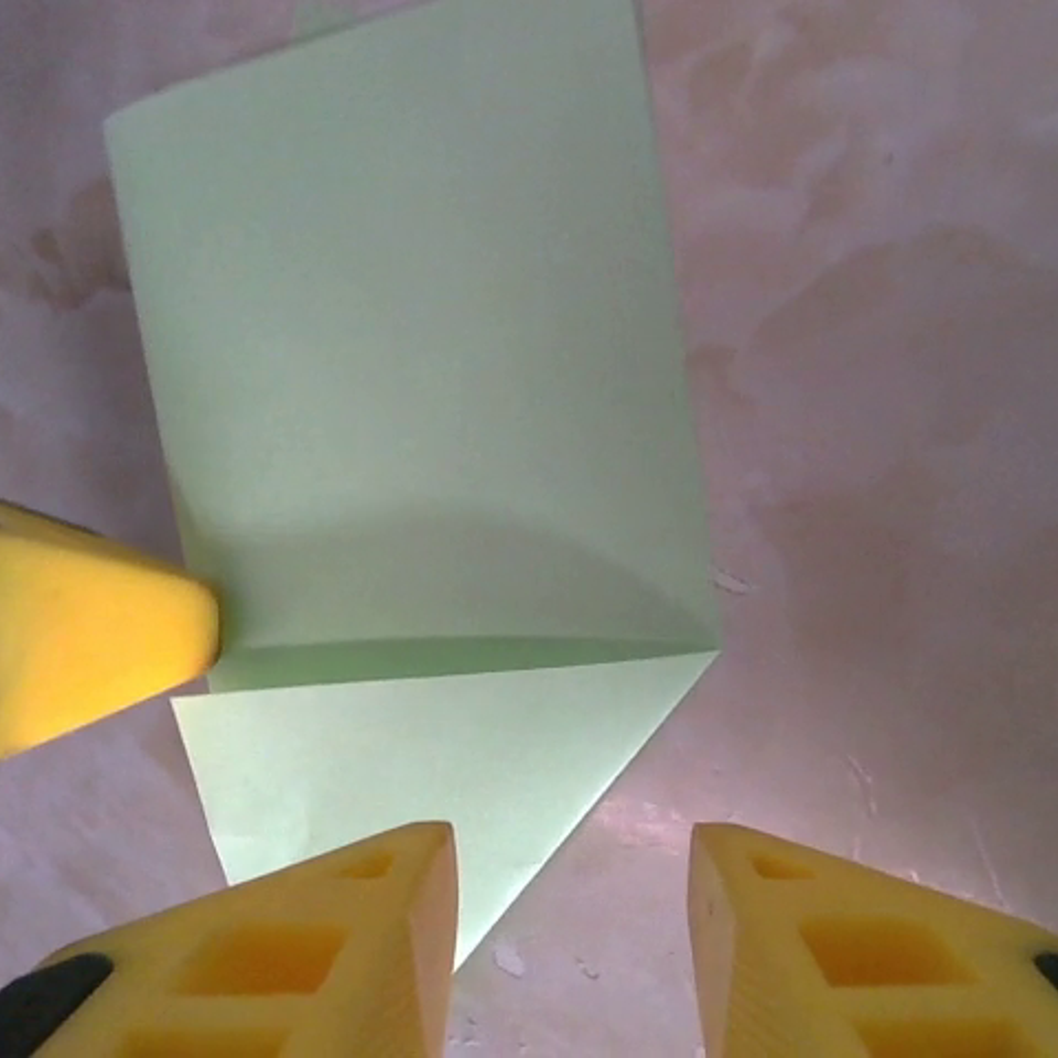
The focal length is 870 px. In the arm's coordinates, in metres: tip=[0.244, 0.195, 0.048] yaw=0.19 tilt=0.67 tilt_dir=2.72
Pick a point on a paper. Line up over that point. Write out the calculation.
Paper: at (395, 225)
Where the gripper would land: (719, 761)
Gap right in the picture ~ -0.059 m
Gap up in the picture ~ 0.084 m
Picture right, in the arm's axes = (cos(yaw), sin(yaw)) = (cos(0.19), sin(0.19)) = (0.982, 0.189)
Picture up, in the arm's axes = (-sin(yaw), cos(yaw)) = (-0.189, 0.982)
Move = gap right * picture right + gap up * picture up = -0.059 * (0.982, 0.189) + 0.084 * (-0.189, 0.982) = (-0.074, 0.071) m
Target = tip + move = (0.244, 0.195) + (-0.074, 0.071) = (0.170, 0.266) m
Length of the move = sqrt((-0.074)**2 + 0.071**2) = 0.103 m
Lined up to begin with (within 0.02 m)? 0.103 >= 0.02, so no
